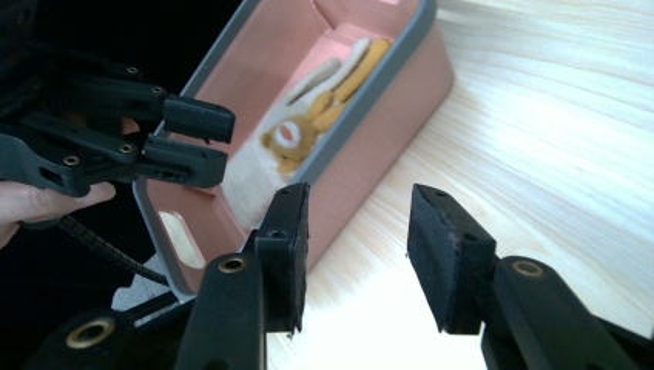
Question: Tell me the distance between the camera and the surface at 517,270.
Answer: 0.065 m

Question: Tell me the distance between the camera and the surface at 80,298.
Answer: 1.241 m

Question: Tell me the distance between the camera and the surface at 182,176.
Answer: 0.179 m

Question: Tell me the distance between the camera and the surface at 389,208.
Answer: 0.260 m

